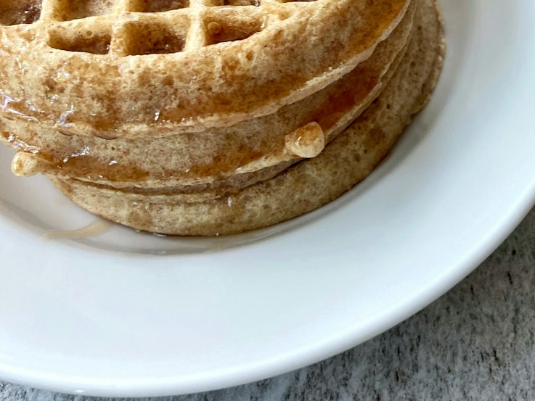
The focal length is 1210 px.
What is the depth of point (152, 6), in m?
0.26
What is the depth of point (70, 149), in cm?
25.1
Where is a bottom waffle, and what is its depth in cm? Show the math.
Position in the image: (299, 176)
Edges: (96, 214), (435, 80)
Apparent size = sqrt((435 - 96)^2 + (214 - 80)^2) = 365 px
Actual size ≈ 8.0 cm
Depth = focal length * actual size / apparent size = 1210 * 8.0 / 365 = 26.5 cm
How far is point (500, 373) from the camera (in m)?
0.26
